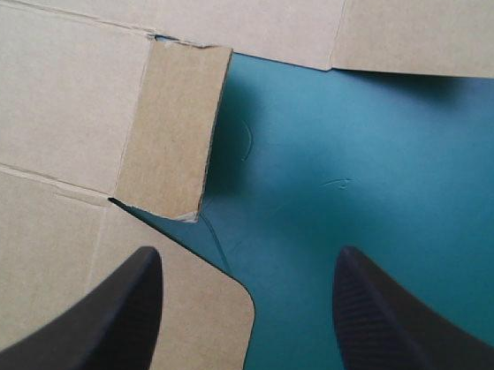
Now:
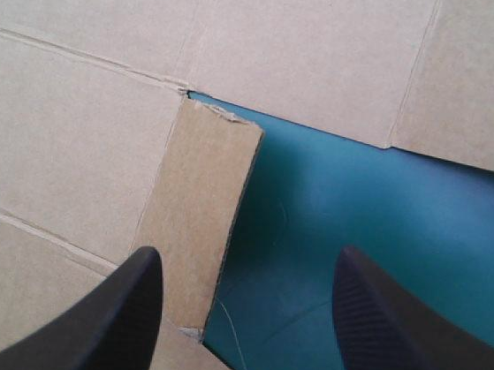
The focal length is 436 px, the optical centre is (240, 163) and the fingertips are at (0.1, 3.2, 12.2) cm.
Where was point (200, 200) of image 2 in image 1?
[182, 117]
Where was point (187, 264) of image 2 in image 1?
[177, 168]
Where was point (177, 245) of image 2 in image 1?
[164, 158]
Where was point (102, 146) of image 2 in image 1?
[80, 91]
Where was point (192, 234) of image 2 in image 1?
[177, 145]
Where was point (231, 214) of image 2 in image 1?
[212, 116]
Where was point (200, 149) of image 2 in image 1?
[175, 78]
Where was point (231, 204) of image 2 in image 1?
[211, 109]
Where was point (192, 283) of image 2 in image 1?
[182, 181]
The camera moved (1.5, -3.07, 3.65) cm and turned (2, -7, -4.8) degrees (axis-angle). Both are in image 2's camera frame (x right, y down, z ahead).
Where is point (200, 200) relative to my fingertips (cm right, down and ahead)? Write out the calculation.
Match in image 1: (182, 117)
Lens distortion: small
With the camera's turn undone = (182, 117) rotated by (-2, 7, 4.8) degrees = (239, 130)
Parallax in y = 130 − 200 = -70 px
Pixels from centre = 130 − 163 = -33 px
Depth = (focal length × move down − pixels from centre × move ahead) / parallax = (436 × (-3.07) − (-33) × 3.65) / (-70) = (-1338.52 − (-120.45)) / (-70) = -1218.07 / (-70) = 17.4 cm
Right of the camera = (x − centre x) × depth / focal length = (200 − 240) × 17.4 / 436 = -1.6 cm
Down from the camera = (y − centre y) × depth / focal length = (200 − 163) × 17.4 / 436 = 1.5 cm
From the fingertips = (right, down, depth) − fingertips = (-1.6, 1.5, 17.4) − (0.1, 3.2, 12.2) = (-1.7, -1.7, 5.2) cm
Would closing now pinch that exact spot? no
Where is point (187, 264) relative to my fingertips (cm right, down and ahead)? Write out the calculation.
Match in image 1: (177, 168)
Lens distortion: small
With the camera's turn undone = (177, 168) rotated by (-2, 7, 4.8) degrees = (230, 180)
Parallax in y = 180 − 264 = -84 px
Pixels from centre = 180 − 163 = 17 px
Depth = (focal length × move down − pixels from centre × move ahead) / parallax = (436 × (-3.07) − 17 × 3.65) / (-84) = (-1338.52 − 62.05) / (-84) = -1400.57 / (-84) = 16.7 cm
Right of the camera = (x − centre x) × depth / focal length = (187 − 240) × 16.7 / 436 = -2.0 cm
Down from the camera = (y − centre y) × depth / focal length = (264 − 163) × 16.7 / 436 = 3.9 cm
From the fingertips = (right, down, depth) − fingertips = (-2.0, 3.9, 16.7) − (0.1, 3.2, 12.2) = (-2.1, 0.7, 4.5) cm
Would closing now pinch that exact spot? no
